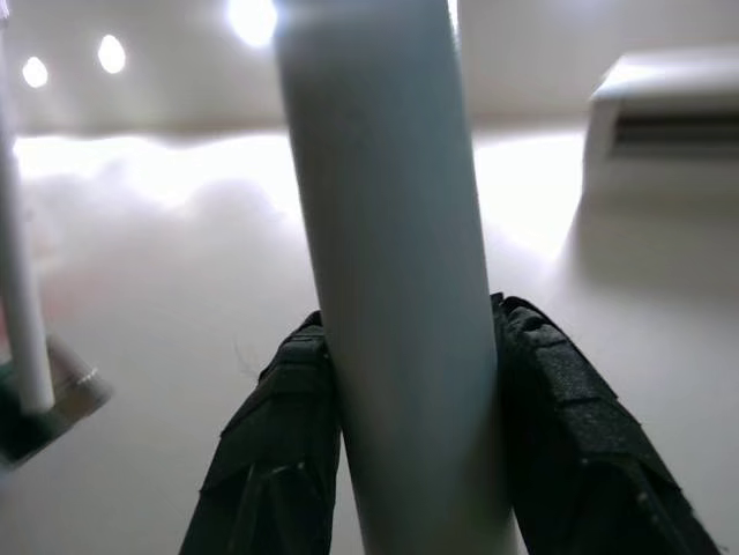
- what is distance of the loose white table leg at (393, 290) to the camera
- Approximately 66 mm.
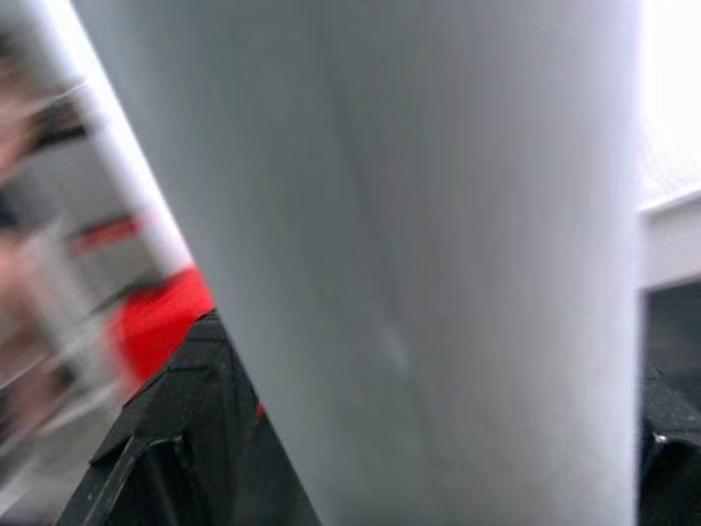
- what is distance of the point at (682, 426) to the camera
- Approximately 61 mm.
